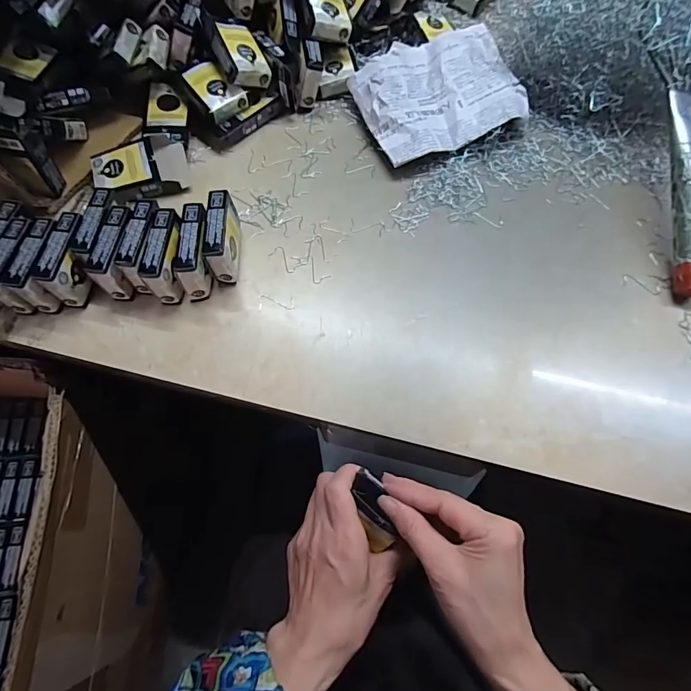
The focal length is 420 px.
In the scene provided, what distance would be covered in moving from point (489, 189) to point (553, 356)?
0.200 m

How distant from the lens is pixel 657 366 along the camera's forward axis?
40.0 centimetres

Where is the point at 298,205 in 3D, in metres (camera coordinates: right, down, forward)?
(-0.053, -0.155, 0.461)

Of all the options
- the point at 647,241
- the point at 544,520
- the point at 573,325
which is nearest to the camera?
the point at 573,325

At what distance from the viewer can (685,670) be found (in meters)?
0.699

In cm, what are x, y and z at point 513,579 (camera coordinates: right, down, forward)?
(10.4, 14.5, 27.2)

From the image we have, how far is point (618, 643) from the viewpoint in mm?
780

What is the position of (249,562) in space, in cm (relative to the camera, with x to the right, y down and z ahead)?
(-12.5, 27.6, 54.3)

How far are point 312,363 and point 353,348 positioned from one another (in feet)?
0.133

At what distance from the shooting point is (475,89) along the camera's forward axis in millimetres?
485

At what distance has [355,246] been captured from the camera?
442 millimetres

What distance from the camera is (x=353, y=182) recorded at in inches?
18.60

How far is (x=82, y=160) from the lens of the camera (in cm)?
46.7

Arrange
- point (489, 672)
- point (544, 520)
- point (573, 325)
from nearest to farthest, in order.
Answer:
point (489, 672), point (573, 325), point (544, 520)

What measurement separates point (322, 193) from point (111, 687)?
61.5cm

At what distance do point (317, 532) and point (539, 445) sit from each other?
199mm

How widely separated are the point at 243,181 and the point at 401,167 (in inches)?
7.08

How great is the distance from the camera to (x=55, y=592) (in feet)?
1.265

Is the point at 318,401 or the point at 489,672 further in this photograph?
the point at 318,401

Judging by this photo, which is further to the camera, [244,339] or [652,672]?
[652,672]

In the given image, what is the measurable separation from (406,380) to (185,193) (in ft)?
1.040

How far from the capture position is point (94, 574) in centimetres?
46.3
